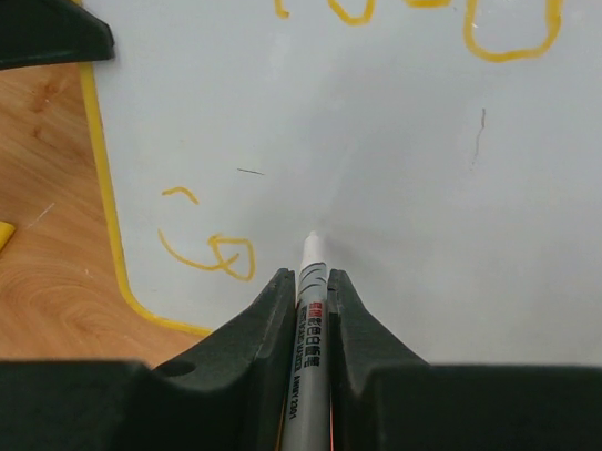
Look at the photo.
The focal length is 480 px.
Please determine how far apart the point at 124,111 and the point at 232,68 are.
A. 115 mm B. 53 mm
B

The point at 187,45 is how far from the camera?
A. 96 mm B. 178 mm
B

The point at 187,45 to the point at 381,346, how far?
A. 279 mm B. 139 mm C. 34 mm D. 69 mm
B

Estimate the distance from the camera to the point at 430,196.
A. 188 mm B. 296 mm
A

